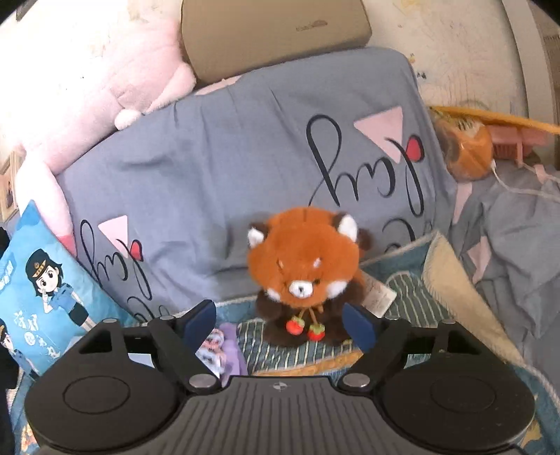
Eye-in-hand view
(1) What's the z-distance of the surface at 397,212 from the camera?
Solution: 0.447 meters.
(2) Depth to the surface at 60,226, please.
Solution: 0.463 meters.
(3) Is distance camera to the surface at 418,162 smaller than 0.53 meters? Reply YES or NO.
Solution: YES.
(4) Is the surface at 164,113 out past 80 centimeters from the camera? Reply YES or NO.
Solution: NO.
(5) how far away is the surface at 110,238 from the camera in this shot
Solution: 0.512 meters.
